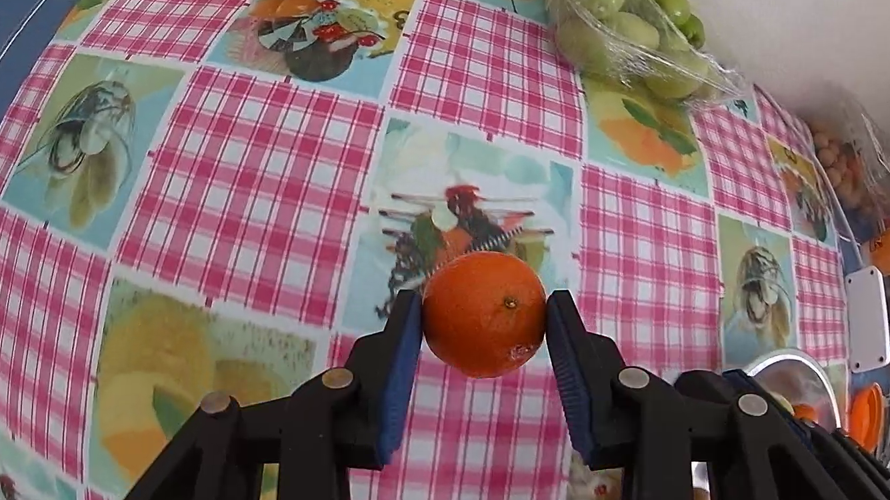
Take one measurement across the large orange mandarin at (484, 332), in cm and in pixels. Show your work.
Real size ≈ 3.8 cm
Opposite edges: (484, 251), (484, 377)
Apparent size = 377 - 251 = 126 px
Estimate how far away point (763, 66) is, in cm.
38.2
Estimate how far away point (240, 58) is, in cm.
20.8
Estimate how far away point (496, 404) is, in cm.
18.1
